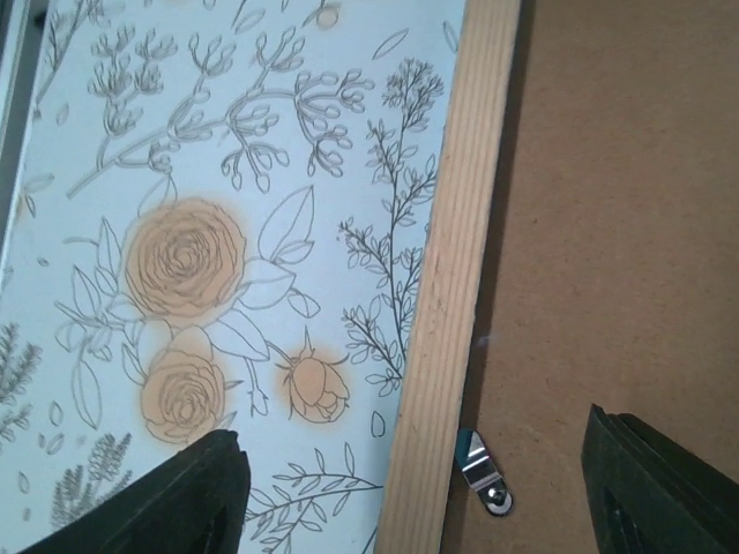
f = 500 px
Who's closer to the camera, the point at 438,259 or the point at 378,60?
The point at 438,259.

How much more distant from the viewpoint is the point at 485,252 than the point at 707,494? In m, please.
Roughly 0.075m.

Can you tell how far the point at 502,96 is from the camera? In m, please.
Roughly 0.128m.

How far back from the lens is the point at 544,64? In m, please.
Roughly 0.137m.

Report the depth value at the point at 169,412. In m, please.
Roughly 0.148m.

